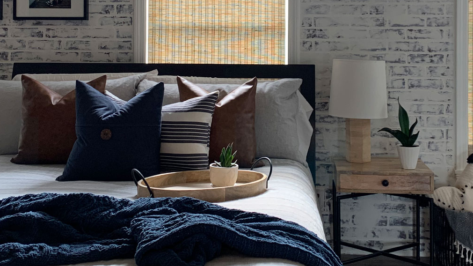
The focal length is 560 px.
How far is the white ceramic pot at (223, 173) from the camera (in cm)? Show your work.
Edges: (209, 175), (238, 175)
Physical span ~ 11.6 cm
Span in the image = 238 - 209 = 29 px
Distance from the camera = focal length * physical span / span in the image = 560 * 11.6 / 29 = 224.0 cm
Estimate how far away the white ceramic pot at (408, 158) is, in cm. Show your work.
Edges: (408, 146), (408, 169)
Physical span ~ 13.1 cm
Span in the image = 169 - 146 = 23 px
Distance from the camera = focal length * physical span / span in the image = 560 * 13.1 / 23 = 319.0 cm
